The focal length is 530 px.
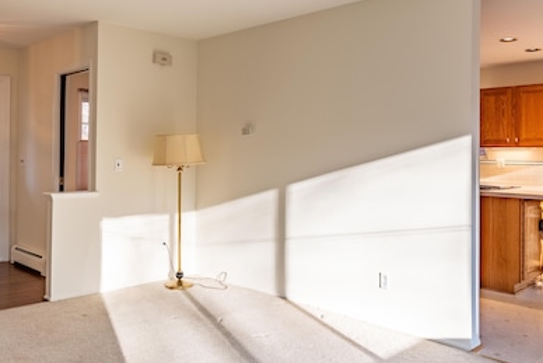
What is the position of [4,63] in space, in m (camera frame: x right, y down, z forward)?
(-3.01, -1.34, 6.47)

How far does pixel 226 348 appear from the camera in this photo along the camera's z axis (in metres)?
3.54

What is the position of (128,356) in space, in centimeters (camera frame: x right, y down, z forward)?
(-88, 109, 344)

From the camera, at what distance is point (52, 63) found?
576 centimetres

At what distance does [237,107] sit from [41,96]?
7.56ft

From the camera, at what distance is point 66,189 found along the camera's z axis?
5.73 metres

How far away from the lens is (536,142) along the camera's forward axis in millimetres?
6178

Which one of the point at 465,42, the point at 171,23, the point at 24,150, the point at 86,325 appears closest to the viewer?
the point at 465,42

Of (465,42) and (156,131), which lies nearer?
(465,42)

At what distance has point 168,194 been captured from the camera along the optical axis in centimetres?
552

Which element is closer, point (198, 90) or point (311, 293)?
point (311, 293)

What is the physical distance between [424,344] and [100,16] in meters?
3.75

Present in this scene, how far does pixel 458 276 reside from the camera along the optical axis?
342 cm

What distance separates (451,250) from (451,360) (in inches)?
27.8

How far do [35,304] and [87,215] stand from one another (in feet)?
2.76

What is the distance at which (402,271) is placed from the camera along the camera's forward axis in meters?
3.73

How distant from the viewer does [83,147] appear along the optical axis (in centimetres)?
573

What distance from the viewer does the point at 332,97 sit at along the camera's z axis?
4.21 m

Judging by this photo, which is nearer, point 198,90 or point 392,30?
point 392,30

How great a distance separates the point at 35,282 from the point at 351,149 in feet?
11.3

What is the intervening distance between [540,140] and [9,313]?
5.77 meters

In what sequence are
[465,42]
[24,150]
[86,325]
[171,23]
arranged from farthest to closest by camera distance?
1. [24,150]
2. [171,23]
3. [86,325]
4. [465,42]

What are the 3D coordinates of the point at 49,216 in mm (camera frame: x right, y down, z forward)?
(-1876, 299, 4808)
